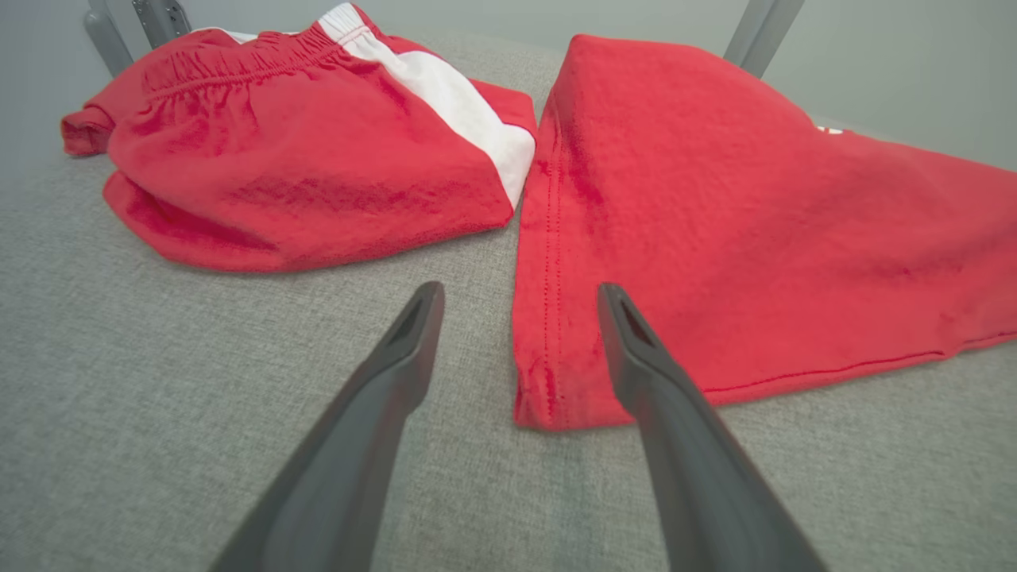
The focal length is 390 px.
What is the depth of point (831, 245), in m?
0.170
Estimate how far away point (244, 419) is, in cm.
11.9
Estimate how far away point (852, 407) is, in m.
0.139
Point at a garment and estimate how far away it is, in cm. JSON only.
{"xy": [315, 152], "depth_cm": 14.2}
